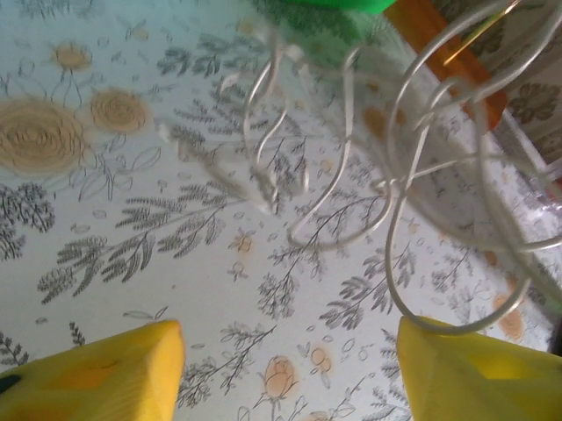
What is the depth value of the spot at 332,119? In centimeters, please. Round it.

28

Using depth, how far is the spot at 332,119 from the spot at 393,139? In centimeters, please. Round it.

7

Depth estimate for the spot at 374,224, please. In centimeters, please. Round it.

25

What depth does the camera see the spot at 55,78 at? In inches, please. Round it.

7

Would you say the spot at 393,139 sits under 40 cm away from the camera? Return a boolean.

True

